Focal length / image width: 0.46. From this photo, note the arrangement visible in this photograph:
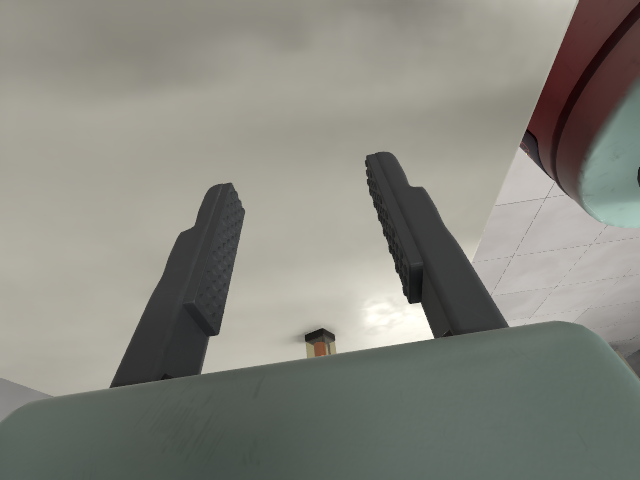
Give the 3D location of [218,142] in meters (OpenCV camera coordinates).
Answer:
(-0.077, -0.074, 0.231)

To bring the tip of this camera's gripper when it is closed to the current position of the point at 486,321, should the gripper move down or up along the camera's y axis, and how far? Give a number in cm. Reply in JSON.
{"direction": "down", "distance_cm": 4.3}

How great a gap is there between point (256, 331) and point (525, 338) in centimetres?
46.0

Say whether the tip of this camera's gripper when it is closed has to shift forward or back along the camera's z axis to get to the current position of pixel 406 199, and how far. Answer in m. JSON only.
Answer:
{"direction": "back", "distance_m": 0.041}

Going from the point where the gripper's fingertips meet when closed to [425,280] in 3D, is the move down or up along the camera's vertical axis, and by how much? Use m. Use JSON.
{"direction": "down", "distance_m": 0.038}

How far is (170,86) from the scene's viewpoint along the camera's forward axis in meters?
0.20

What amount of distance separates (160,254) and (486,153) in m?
0.33

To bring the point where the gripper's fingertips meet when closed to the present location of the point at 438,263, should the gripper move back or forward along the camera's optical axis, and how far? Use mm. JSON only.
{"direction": "back", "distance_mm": 62}

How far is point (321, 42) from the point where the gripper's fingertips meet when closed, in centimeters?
11.0

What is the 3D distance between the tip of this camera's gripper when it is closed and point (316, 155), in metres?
0.12

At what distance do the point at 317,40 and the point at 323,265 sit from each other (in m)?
0.23

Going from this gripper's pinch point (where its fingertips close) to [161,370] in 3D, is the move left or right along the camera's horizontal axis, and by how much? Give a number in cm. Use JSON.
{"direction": "left", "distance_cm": 2.6}

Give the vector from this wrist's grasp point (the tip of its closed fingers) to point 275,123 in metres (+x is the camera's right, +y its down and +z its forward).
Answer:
(-0.025, -0.057, 0.093)

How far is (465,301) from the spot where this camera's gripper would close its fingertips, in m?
0.09

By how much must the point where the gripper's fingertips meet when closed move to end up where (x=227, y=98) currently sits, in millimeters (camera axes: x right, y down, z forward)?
(-55, -68, 76)

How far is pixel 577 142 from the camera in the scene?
32.4 cm

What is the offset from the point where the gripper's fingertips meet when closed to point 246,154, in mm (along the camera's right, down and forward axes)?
(-50, -39, 109)

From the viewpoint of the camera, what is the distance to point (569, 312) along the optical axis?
3.32 m

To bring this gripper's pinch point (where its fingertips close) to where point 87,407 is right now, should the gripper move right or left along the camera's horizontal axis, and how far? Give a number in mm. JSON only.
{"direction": "left", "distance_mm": 25}

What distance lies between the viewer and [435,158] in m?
0.26
